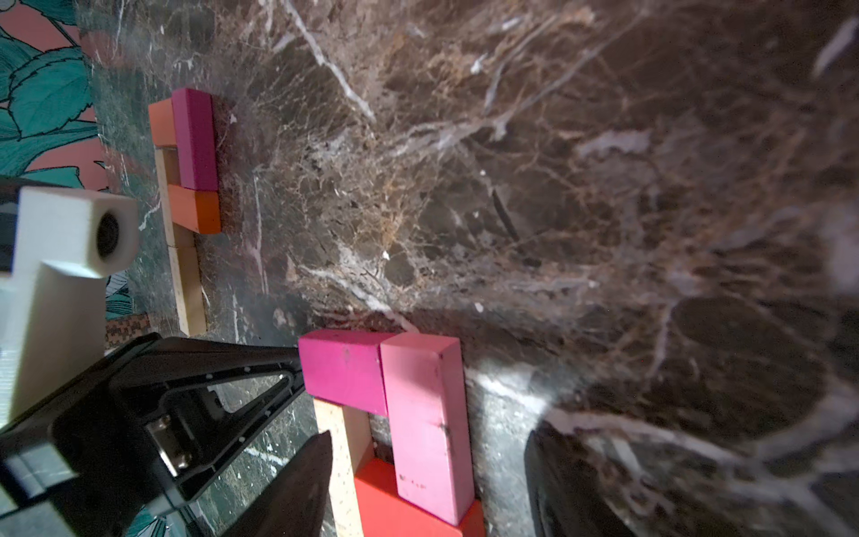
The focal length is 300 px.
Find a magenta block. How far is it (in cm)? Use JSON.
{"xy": [192, 103], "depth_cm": 19.8}
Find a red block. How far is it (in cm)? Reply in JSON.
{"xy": [392, 517], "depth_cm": 12.8}
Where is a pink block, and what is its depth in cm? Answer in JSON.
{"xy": [422, 360], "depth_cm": 10.5}
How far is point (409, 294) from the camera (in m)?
0.124
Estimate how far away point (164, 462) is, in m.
0.132
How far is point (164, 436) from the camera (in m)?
0.134
